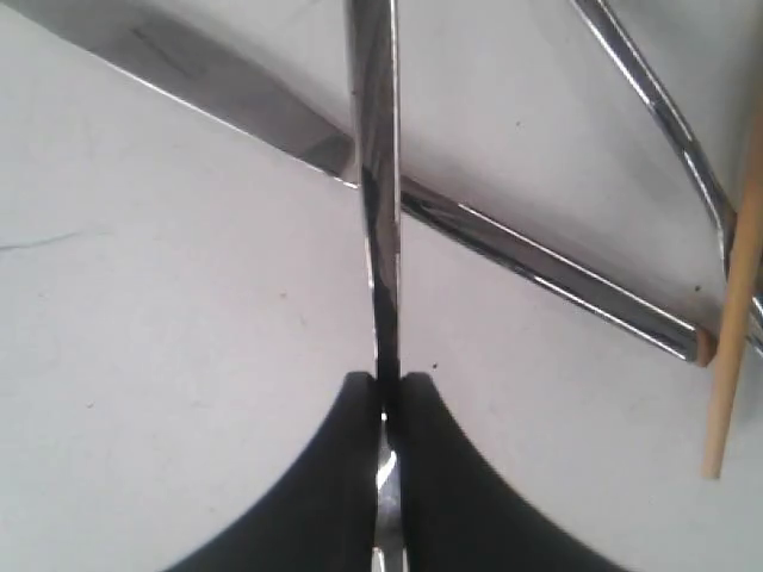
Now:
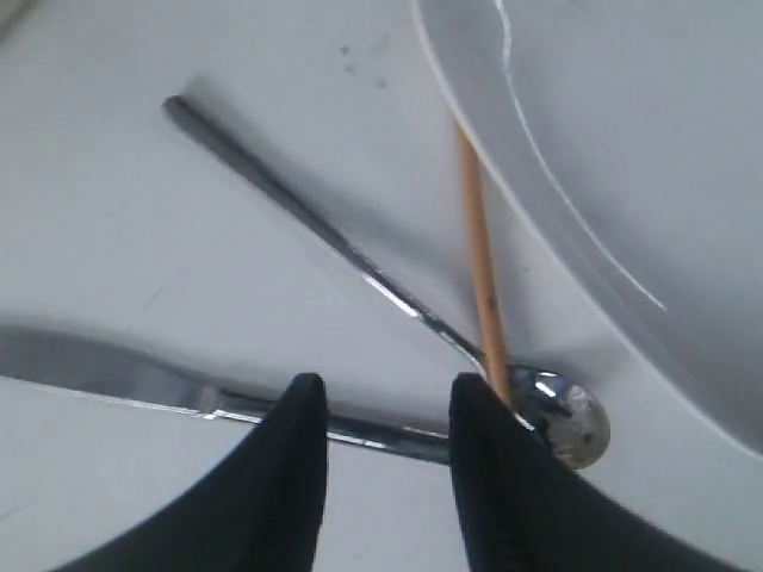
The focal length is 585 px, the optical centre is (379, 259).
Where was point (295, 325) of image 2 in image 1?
[487, 101]
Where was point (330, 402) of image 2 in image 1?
[505, 214]
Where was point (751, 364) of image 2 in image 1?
out of view
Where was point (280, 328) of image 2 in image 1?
[467, 98]
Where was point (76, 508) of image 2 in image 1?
[151, 255]
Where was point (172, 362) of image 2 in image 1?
[313, 104]
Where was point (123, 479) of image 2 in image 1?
[218, 236]
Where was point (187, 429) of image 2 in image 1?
[313, 197]
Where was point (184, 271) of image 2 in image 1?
out of view
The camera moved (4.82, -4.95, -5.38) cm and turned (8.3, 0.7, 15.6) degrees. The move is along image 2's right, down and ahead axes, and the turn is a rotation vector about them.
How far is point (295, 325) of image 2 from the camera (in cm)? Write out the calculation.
In image 1: (487, 101)
Lens distortion: small
Corrected for the turn = (487, 101) rotated by (-8.3, -0.7, -15.6) degrees = (443, 167)
Disparity in y = 167 - 325 = -158 px
Pixels from centre = 167 - 259 = -92 px
Depth = (focal length * move down - pixels from centre * move ahead) / disparity = (585 * (-4.95) - (-92) * (-5.38)) / (-158) = (-2895.75 - 494.96) / (-158) = -3390.71 / (-158) = 21.5 cm
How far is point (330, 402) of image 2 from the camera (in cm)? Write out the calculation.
In image 1: (505, 214)
Lens distortion: small
Corrected for the turn = (505, 214) rotated by (-8.3, -0.7, -15.6) degrees = (492, 267)
Disparity in x = 492 - 330 = 162 px
Pixels from centre = 492 - 379 = 113 px
Depth = (focal length * move right - pixels from centre * move ahead) / disparity = (585 * 4.82 - 113 * (-5.38)) / 162 = (2819.7 - (-607.94)) / 162 = 3427.64 / 162 = 21.2 cm
